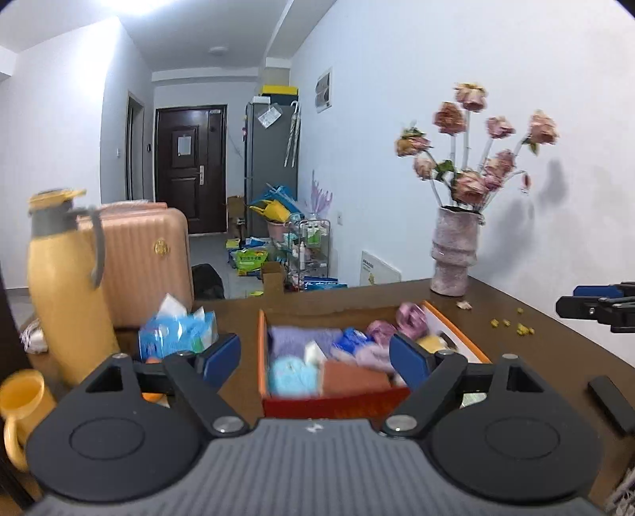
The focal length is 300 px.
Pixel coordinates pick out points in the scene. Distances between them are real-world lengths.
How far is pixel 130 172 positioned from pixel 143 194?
1.987 feet

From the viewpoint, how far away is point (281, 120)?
2.877 m

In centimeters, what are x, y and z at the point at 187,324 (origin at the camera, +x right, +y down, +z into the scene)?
(-22.3, 10.2, 47.3)

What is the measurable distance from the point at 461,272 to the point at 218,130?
178.01 inches

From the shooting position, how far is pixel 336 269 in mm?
2241

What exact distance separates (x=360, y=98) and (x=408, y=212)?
860mm

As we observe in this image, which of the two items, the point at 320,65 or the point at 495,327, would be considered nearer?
the point at 495,327

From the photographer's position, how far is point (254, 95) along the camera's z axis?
4.084 meters

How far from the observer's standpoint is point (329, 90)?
206.1 centimetres

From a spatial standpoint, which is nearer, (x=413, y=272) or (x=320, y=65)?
(x=413, y=272)

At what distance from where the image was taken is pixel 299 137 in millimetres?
2968

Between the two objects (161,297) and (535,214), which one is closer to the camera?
(161,297)

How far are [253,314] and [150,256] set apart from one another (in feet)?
0.864

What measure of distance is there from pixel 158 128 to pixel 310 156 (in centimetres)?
295.5

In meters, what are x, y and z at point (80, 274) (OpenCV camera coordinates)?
(-0.357, 0.014, 0.343)

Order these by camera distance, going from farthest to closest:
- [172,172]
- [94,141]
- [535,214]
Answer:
[172,172] > [94,141] > [535,214]

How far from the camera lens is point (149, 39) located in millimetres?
2248

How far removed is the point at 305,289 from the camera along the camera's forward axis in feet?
7.032

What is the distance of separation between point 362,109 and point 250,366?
1650 millimetres

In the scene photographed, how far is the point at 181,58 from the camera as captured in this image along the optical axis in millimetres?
3045

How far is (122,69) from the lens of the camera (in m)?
2.114

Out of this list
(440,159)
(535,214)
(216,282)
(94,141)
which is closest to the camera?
(535,214)

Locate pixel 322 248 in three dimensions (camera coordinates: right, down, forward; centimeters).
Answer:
(4.1, -13.4, 234.0)
